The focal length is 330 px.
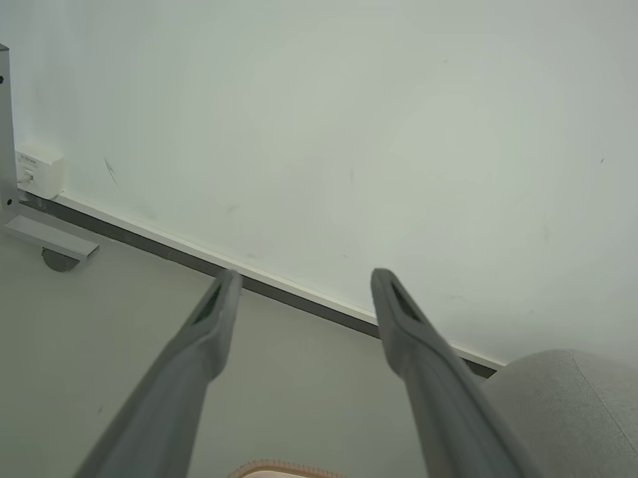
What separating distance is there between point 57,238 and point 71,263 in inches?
2.23

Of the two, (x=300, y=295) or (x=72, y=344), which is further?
(x=300, y=295)

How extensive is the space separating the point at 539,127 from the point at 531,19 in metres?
0.173

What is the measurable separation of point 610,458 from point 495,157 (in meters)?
0.491

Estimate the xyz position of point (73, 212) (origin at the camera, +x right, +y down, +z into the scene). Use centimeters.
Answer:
(-55.8, -6.2, 69.5)

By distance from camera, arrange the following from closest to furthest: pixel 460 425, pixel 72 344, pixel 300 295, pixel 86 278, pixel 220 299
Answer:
pixel 460 425, pixel 220 299, pixel 72 344, pixel 86 278, pixel 300 295

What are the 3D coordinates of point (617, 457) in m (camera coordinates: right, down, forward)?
(0.392, 0.286, 0.411)

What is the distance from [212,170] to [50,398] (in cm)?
47.7

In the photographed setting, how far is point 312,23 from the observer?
53.0cm

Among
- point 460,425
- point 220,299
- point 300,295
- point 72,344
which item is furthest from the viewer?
point 300,295

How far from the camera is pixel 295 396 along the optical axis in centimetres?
62.8

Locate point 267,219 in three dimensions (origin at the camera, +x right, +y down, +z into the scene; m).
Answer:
(-0.113, -0.042, 0.707)

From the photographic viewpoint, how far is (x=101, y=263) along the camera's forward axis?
0.672 meters

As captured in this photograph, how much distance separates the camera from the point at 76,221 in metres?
0.707

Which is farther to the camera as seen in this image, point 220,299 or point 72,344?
point 72,344

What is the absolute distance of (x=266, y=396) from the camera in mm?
601

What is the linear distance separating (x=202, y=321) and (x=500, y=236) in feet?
2.438

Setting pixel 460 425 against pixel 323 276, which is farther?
pixel 323 276

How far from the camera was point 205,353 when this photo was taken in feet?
0.249

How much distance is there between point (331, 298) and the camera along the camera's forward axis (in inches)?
31.82

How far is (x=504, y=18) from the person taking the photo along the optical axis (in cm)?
51.8

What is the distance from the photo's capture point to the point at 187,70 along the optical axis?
567mm

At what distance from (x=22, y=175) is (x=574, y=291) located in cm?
123.6
